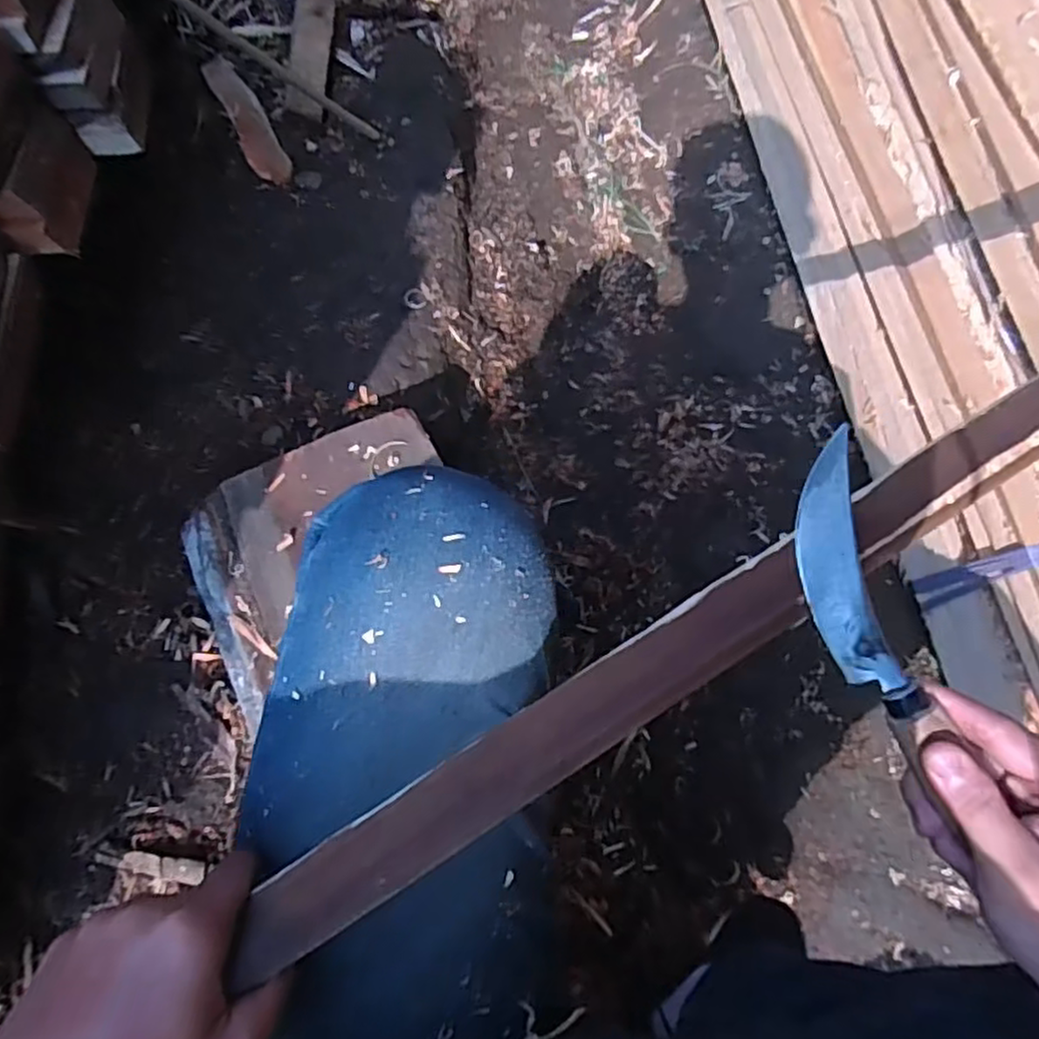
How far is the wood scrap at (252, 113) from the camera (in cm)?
106.9
